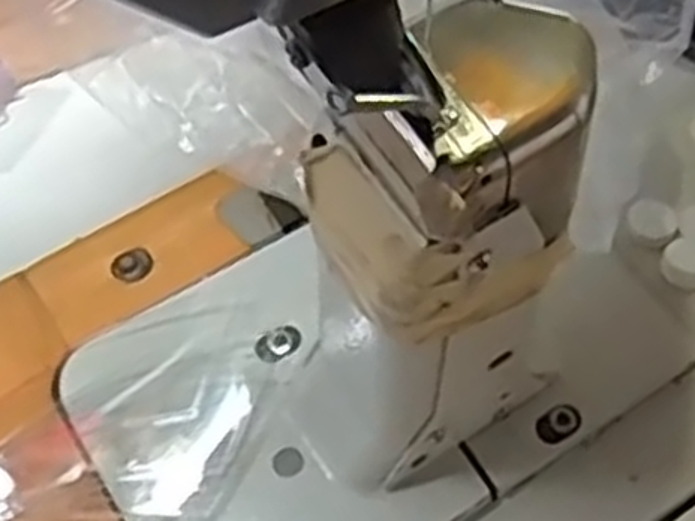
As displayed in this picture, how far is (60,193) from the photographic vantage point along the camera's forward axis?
1.714ft

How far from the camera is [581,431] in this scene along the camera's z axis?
40.5 centimetres

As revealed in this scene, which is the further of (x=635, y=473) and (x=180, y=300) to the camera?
(x=180, y=300)

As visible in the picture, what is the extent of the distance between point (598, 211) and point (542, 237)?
85mm

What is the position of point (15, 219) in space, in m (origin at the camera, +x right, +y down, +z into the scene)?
(-0.149, -0.019, 0.518)

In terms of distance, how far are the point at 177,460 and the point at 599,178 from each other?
181 mm

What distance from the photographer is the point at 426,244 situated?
0.907 feet

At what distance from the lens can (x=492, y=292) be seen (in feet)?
1.015

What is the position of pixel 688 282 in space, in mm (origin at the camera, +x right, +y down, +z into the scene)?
(137, 9, 437)

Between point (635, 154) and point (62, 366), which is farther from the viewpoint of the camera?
point (62, 366)

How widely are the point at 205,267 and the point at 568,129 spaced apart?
0.723 feet

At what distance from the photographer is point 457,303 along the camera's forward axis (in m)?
0.305

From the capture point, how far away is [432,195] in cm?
26.6

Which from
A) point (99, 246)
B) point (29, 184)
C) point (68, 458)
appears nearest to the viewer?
point (68, 458)

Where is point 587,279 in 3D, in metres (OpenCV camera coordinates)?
(0.096, 0.008, 0.435)

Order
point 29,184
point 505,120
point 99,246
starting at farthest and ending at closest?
point 29,184
point 99,246
point 505,120

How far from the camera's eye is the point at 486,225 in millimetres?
279

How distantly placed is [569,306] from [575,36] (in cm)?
16.8

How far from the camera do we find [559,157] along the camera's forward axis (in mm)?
279

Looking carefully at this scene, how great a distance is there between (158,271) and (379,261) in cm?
19.0

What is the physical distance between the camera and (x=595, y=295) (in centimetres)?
43.2

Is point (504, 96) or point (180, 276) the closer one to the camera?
point (504, 96)

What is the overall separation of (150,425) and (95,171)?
15.6 centimetres
